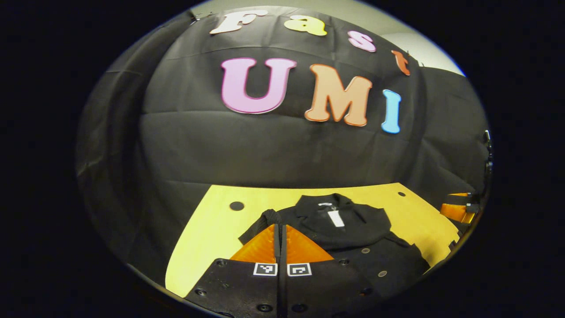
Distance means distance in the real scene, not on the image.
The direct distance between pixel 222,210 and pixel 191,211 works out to 38 cm.
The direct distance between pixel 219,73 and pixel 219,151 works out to 40 cm.
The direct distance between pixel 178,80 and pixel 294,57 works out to 55 cm.
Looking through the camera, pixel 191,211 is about 57 cm away.
